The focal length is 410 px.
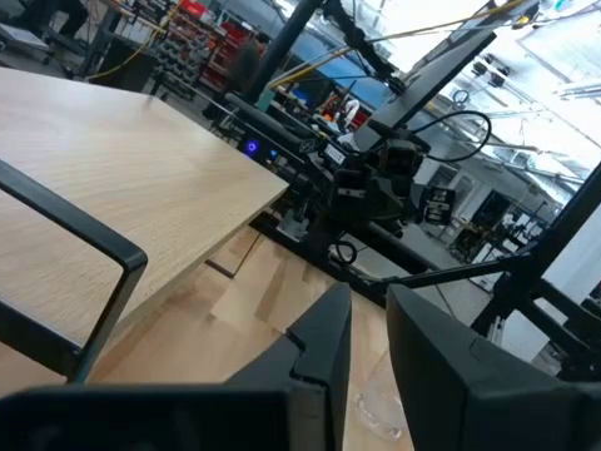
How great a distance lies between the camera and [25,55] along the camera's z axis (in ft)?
8.909

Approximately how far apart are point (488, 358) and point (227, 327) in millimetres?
340

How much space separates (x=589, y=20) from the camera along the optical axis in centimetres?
305.2

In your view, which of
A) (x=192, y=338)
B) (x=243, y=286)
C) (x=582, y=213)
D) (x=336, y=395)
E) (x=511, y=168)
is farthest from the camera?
(x=511, y=168)

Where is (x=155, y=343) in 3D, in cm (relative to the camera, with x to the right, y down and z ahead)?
(-10.9, 9.0, 31.6)

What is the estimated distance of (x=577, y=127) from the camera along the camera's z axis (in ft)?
11.938

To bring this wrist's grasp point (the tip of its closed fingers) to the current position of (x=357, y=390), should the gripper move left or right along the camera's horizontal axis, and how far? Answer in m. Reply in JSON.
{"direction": "right", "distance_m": 0.042}

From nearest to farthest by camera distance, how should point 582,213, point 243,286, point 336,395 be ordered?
point 336,395 < point 243,286 < point 582,213

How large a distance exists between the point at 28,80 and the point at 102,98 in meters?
0.084

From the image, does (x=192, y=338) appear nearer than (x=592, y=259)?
Yes

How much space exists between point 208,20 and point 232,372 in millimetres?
3909

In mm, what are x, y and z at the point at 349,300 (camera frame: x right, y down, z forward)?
(12, 17, 93)

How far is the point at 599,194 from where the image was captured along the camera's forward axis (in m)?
0.612

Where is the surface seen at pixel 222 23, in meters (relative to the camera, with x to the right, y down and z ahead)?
(-0.683, -1.787, 3.649)

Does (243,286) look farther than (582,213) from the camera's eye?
No

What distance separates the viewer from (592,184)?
61.3 centimetres

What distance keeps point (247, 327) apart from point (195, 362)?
3.28 inches

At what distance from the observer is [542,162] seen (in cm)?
381.5

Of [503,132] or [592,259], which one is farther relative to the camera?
[503,132]

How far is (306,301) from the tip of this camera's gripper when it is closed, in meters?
0.429

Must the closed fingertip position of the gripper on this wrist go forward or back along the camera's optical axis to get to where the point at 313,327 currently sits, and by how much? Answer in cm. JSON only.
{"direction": "back", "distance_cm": 3.0}

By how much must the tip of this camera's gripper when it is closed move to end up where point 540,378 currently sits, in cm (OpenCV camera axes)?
(1.6, 0.2, -5.2)

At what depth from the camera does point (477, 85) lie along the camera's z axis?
13.081 ft

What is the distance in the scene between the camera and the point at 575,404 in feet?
0.111

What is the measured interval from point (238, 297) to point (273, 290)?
7.1 cm

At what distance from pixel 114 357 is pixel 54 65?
3.175 metres

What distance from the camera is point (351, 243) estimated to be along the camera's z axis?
770 millimetres
